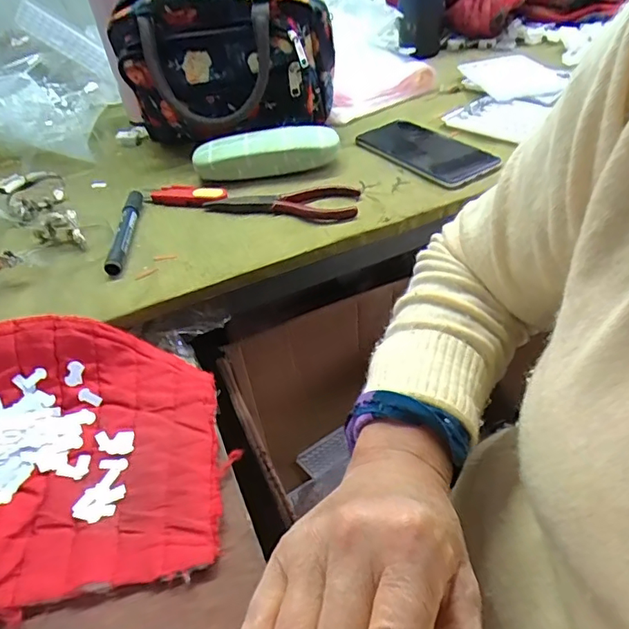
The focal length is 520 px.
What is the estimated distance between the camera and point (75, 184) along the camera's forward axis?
61.8 cm

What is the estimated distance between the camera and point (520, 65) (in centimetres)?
71.0

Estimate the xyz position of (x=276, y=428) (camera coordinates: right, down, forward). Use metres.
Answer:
(-0.065, 0.193, 0.870)

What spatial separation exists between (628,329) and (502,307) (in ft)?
0.499

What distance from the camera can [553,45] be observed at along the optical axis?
0.825 m

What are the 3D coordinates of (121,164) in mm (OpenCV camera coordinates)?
(-242, -189, 648)

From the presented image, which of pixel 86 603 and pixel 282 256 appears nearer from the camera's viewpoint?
pixel 86 603

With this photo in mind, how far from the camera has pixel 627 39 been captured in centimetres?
22.1

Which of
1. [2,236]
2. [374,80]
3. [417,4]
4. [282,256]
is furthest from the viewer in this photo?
[374,80]

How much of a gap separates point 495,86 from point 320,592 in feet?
2.192

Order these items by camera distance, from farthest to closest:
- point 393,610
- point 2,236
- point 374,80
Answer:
point 374,80
point 2,236
point 393,610

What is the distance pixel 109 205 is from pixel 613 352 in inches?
20.47

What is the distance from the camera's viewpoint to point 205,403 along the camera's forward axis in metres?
0.383

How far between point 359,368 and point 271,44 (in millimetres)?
512

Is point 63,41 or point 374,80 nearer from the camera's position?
point 63,41

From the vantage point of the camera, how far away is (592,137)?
24.3cm

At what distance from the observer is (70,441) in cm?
36.5

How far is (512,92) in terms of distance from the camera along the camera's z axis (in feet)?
2.175

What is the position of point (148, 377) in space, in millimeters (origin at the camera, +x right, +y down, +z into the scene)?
(-129, 49, 401)

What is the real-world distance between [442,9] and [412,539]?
0.866 metres

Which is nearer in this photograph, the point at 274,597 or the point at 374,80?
the point at 274,597

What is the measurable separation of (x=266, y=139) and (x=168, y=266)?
0.190m

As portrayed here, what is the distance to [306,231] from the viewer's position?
1.543ft
